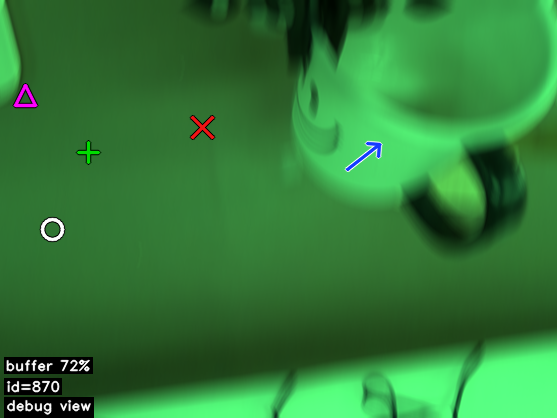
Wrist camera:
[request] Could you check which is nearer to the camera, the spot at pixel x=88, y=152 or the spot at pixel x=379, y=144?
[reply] spot at pixel x=379, y=144
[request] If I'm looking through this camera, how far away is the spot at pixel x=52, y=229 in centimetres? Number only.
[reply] 48.3
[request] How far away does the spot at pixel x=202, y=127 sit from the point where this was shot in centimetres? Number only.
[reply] 47.0
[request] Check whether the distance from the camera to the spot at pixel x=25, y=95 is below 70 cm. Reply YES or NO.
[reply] YES
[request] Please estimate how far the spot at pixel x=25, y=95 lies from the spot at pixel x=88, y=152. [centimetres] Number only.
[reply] 9.5
